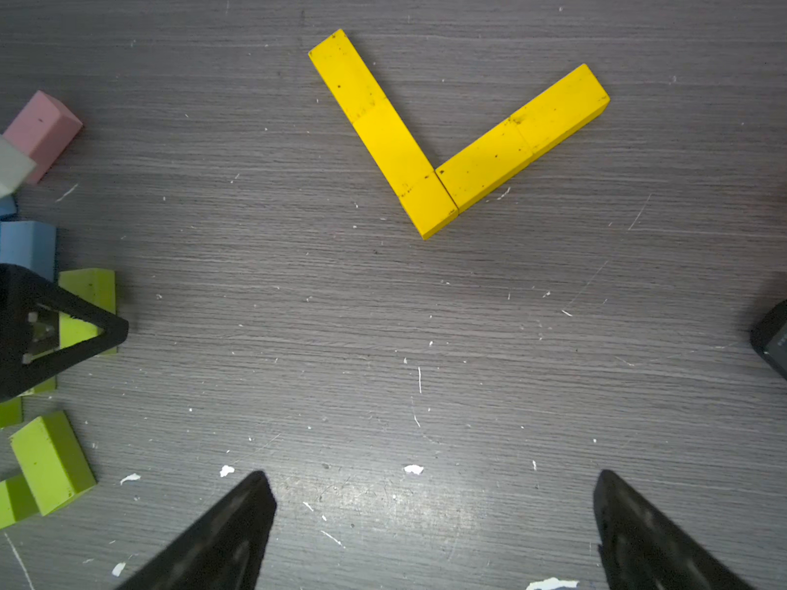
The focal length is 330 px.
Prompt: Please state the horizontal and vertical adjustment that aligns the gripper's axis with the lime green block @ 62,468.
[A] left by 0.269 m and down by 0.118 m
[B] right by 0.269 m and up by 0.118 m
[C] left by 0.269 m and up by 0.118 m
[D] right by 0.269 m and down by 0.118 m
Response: A

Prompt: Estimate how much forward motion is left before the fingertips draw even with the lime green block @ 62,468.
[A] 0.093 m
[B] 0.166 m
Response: A

